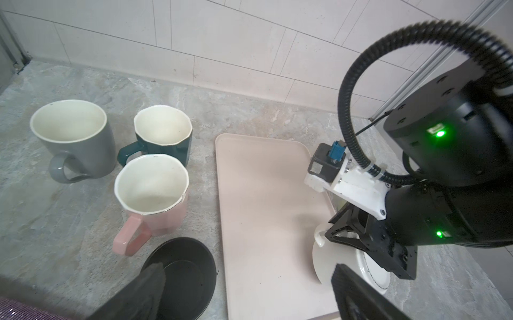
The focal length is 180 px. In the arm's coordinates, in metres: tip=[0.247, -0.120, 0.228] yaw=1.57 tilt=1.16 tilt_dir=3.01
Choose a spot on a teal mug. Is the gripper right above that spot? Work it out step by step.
Teal mug: at (163, 124)
Going straight down, the gripper lands at: (210, 299)
Error right in the image ≈ -0.110 m
Error up in the image ≈ 0.234 m
Image right, in the arm's axes = (cos(yaw), sin(yaw)) = (cos(1.57), sin(1.57)) = (0.001, 1.000)
Image up, in the arm's axes = (-sin(yaw), cos(yaw)) = (-1.000, 0.001)
Move = error right · image right + error up · image up = -0.110 · (0.001, 1.000) + 0.234 · (-1.000, 0.001) = (-0.234, -0.110) m
Goal = tip + move = (0.247, -0.120) + (-0.234, -0.110) = (0.013, -0.230) m
Distance to move = √((-0.234)² + (-0.110)²) = 0.259 m
Lined up (within 0.02 m)? 0.259 ≥ 0.02, so no
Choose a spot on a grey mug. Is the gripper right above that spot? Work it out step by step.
Grey mug: at (70, 126)
Going straight down, the gripper lands at: (210, 299)
Error right in the image ≈ -0.238 m
Error up in the image ≈ 0.208 m
Image right, in the arm's axes = (cos(yaw), sin(yaw)) = (cos(1.57), sin(1.57)) = (0.001, 1.000)
Image up, in the arm's axes = (-sin(yaw), cos(yaw)) = (-1.000, 0.001)
Move = error right · image right + error up · image up = -0.238 · (0.001, 1.000) + 0.208 · (-1.000, 0.001) = (-0.208, -0.238) m
Goal = tip + move = (0.247, -0.120) + (-0.208, -0.238) = (0.039, -0.358) m
Distance to move = √((-0.208)² + (-0.238)²) = 0.316 m
Lined up (within 0.02 m)? 0.316 ≥ 0.02, so no
